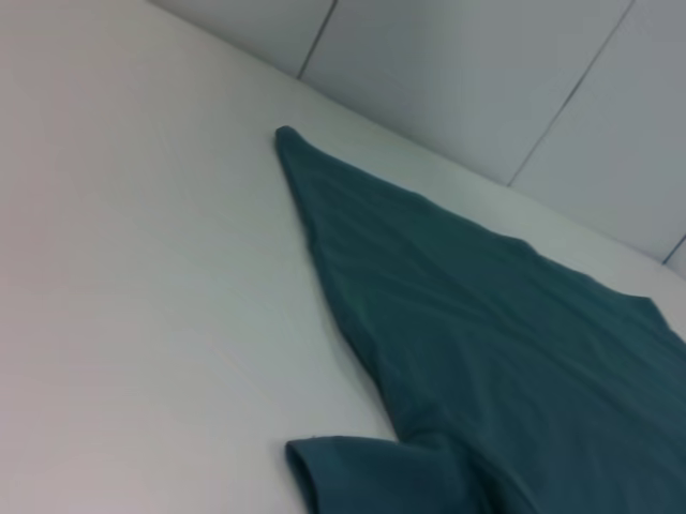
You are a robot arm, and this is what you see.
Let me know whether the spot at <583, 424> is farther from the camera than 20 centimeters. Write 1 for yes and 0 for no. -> 1
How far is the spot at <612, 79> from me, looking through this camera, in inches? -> Close to 40.8 inches.
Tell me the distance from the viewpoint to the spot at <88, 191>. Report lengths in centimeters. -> About 37.2 centimeters from the camera.
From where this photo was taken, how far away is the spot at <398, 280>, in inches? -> 19.0 inches.
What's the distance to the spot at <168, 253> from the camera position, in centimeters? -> 35.8 centimeters.
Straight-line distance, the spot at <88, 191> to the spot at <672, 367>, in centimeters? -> Just about 57.1 centimeters.
